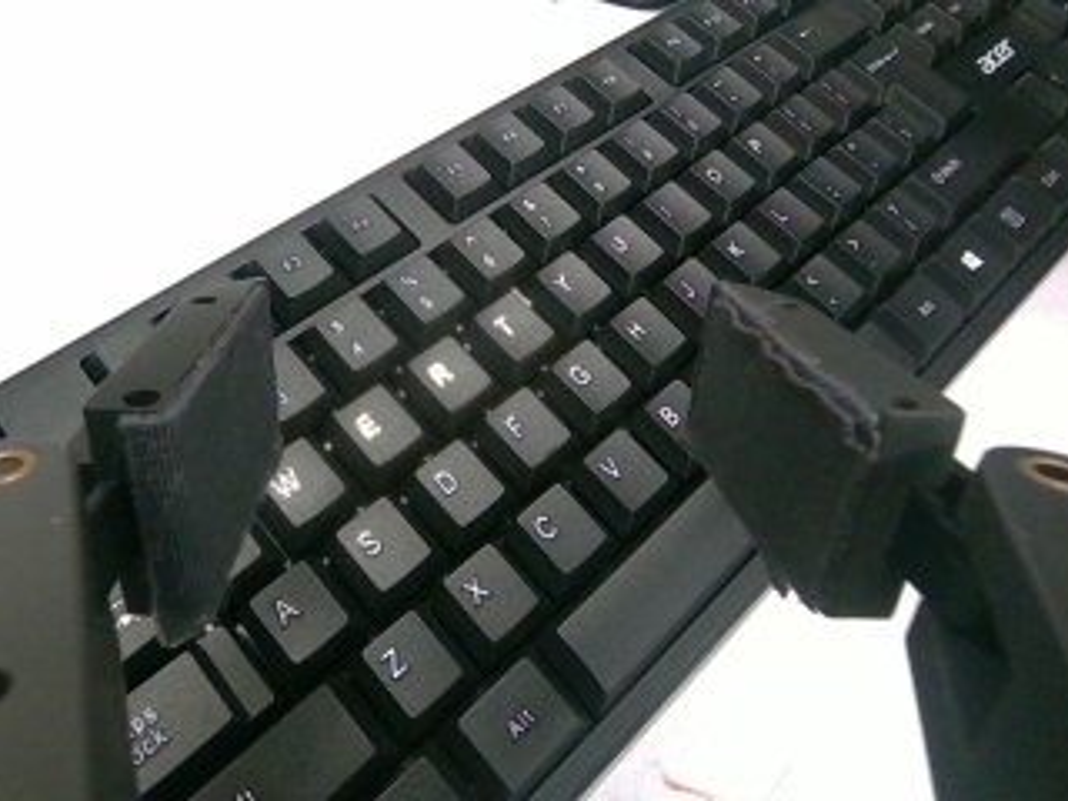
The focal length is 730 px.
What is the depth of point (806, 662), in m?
0.149
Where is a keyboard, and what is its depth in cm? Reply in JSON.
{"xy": [862, 155], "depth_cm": 19.9}
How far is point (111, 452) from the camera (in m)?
0.077
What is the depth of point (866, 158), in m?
0.198
